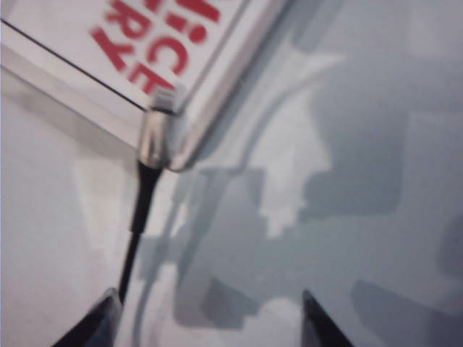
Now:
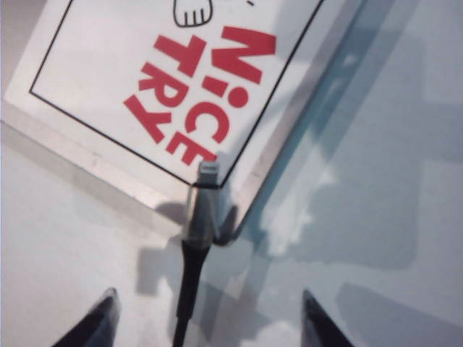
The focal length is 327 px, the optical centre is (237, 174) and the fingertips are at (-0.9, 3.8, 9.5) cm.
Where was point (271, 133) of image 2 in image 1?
[225, 69]
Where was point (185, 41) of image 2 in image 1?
out of view
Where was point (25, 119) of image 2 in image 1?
out of view
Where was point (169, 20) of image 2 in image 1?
out of view
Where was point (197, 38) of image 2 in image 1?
out of view
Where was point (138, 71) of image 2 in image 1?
[105, 4]
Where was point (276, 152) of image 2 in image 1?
[230, 90]
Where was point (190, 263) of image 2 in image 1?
[144, 181]
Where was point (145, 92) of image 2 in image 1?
[111, 24]
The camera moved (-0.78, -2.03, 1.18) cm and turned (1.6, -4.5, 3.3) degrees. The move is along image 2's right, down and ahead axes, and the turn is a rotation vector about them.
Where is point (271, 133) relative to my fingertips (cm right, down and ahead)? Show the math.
Match in image 1: (225, 69)
Lens distortion: small
With the camera's turn undone = (225, 69) rotated by (-1.6, 4.5, -3.3) degrees = (245, 79)
Shift in y = 79 - 133 = -54 px
Pixels from centre = 79 - 174 = -95 px
Depth = (focal length * move down - pixels from centre * move ahead) / shift = (327 * (-2.03) - (-95) * 1.18) / (-54) = (-663.81 - (-112.1)) / (-54) = -551.71 / (-54) = 10.2 cm
Right of the camera = (x - centre x) * depth / focal length = (271 - 237) * 10.2 / 327 = 1.1 cm
Down from the camera = (y - centre y) * depth / focal length = (133 - 174) * 10.2 / 327 = -1.3 cm
Offset = (right, down, depth) - fingertips = (1.1, -1.3, 10.2) - (-0.9, 3.8, 9.5) = (2.0, -5.1, 0.7) cm
Between the fingers? no
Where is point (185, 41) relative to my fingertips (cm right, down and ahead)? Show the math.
Match in image 1: out of view, so can't triangulate
Estimated depth ~ 10.6 cm
Right of the camera = (x - centre x) * depth / focal length = (185 - 237) * 10.6 / 327 = -1.7 cm
Down from the camera = (y - centre y) * depth / focal length = (41 - 174) * 10.6 / 327 = -4.3 cm
Offset = (right, down, depth) - fingertips = (-1.7, -4.3, 10.6) - (-0.9, 3.8, 9.5) = (-0.8, -8.1, 1.1) cm
Between the fingers? no
